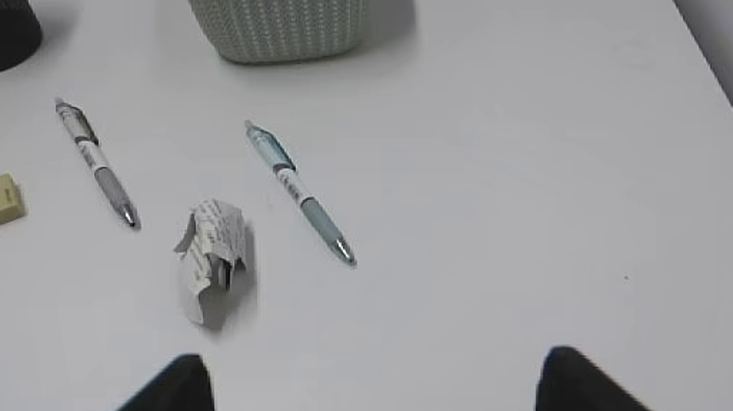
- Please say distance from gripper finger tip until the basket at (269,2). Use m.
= 0.425
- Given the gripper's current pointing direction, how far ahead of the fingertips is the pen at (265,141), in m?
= 0.372
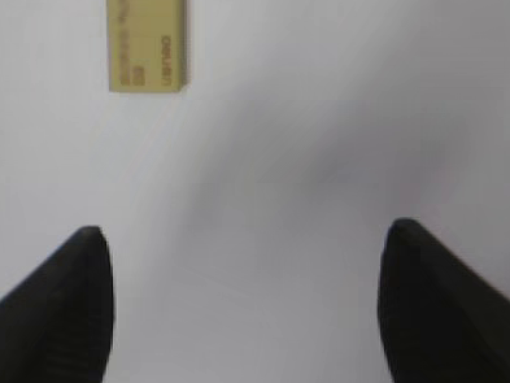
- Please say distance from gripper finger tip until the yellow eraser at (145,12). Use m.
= 0.093
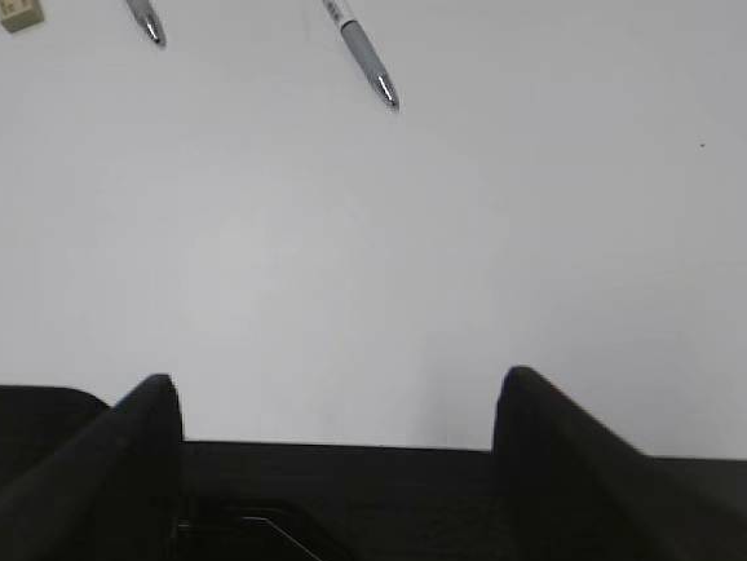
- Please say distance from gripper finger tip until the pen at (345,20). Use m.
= 0.291
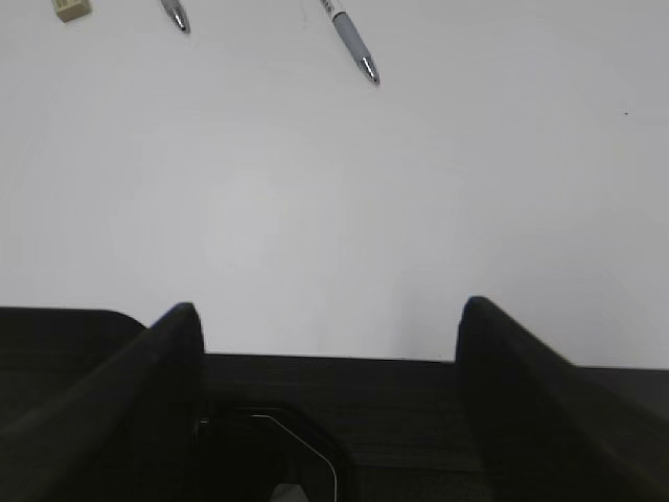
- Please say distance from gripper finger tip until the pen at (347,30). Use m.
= 0.280
